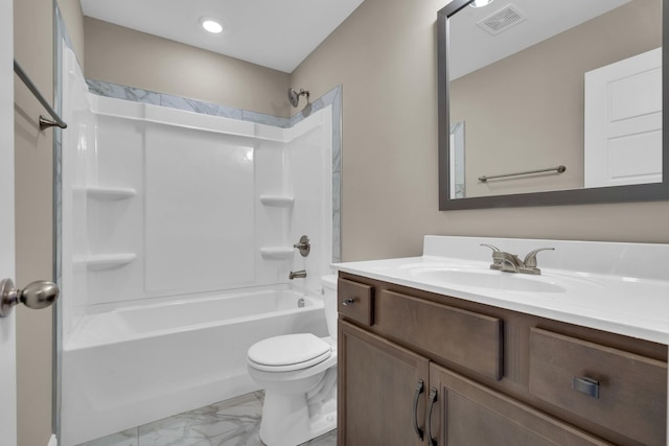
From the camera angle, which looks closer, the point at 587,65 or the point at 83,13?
the point at 587,65

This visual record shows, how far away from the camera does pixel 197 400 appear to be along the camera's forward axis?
1.80 meters

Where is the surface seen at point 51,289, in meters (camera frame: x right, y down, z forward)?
(-0.48, 0.11, 0.54)

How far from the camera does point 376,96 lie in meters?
1.92

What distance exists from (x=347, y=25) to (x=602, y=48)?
1.58 m

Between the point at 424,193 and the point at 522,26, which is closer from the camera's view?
the point at 522,26

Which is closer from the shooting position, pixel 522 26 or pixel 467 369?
pixel 467 369

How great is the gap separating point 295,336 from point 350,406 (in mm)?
607

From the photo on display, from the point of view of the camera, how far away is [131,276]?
2.30 metres

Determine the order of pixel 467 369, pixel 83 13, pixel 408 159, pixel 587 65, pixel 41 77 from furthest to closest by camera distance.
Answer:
1. pixel 83 13
2. pixel 408 159
3. pixel 41 77
4. pixel 587 65
5. pixel 467 369

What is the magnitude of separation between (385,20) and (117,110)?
6.25 ft

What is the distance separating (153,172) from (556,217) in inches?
98.5

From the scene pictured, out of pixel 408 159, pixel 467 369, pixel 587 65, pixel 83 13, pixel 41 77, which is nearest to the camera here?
pixel 467 369

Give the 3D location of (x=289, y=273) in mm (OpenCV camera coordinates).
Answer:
(-413, 455, 2900)

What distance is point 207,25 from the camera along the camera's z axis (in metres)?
2.25

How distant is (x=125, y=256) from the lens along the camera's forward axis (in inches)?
89.1

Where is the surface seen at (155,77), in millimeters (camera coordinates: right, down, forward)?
(-1346, -1091, 2400)

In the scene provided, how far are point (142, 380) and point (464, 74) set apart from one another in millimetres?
2188

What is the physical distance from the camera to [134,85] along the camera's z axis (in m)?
2.32

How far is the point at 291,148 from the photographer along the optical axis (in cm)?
286

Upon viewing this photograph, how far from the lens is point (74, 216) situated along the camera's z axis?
180cm

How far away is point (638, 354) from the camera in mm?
533

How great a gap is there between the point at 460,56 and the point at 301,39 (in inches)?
56.0
